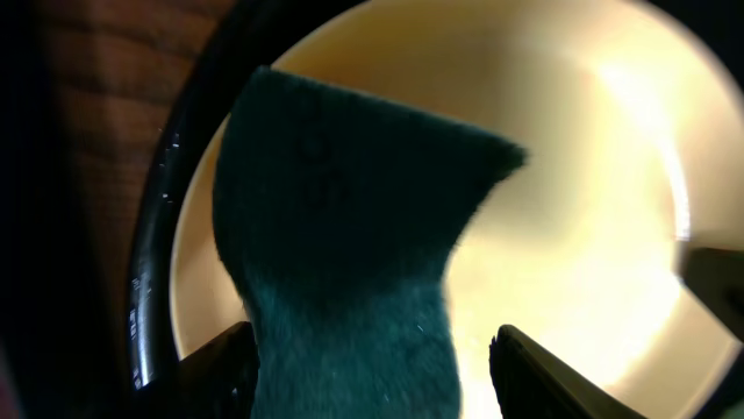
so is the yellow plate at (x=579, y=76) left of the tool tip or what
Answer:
Nope.
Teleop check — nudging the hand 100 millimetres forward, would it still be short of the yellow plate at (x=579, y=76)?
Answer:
Nope.
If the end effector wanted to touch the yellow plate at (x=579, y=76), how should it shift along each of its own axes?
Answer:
Right by 69 millimetres, up by 57 millimetres, forward by 61 millimetres.
